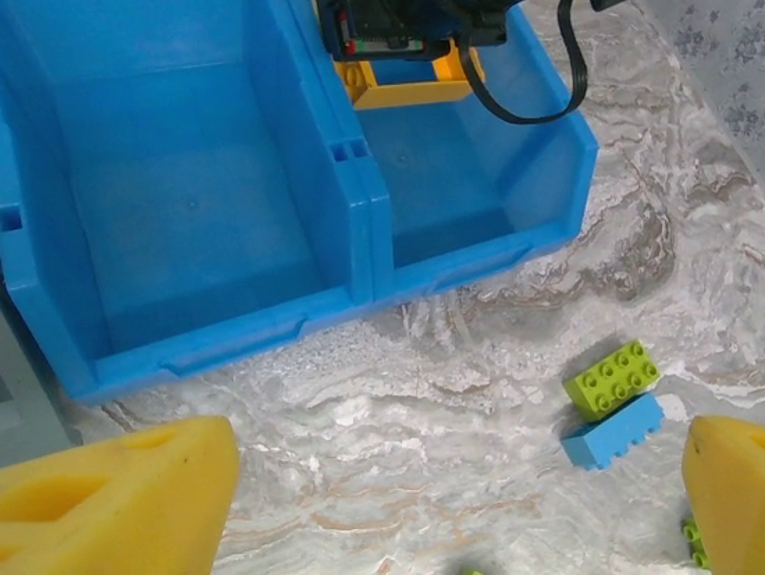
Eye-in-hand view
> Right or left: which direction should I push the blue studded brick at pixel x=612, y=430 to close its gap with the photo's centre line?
left
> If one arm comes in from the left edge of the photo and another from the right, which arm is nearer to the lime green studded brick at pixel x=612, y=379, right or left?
right
